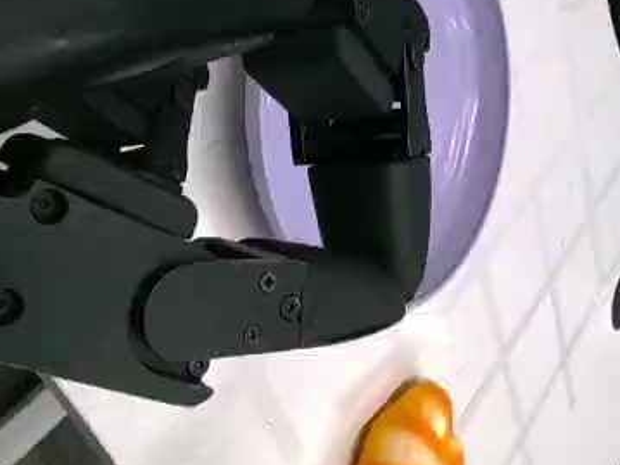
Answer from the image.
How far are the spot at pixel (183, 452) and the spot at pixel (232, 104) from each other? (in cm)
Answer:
14.4 cm
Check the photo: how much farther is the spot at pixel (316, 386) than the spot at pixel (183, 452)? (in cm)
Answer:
6.1 cm
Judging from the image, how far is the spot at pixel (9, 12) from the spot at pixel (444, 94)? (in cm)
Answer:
33.2 cm
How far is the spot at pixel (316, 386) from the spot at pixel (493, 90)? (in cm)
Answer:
19.2 cm
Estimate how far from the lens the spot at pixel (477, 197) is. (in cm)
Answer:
38.5 cm
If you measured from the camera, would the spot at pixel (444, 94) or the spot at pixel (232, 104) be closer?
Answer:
the spot at pixel (232, 104)
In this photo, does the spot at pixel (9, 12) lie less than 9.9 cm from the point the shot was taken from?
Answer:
yes
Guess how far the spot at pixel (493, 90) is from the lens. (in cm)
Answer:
38.3 cm
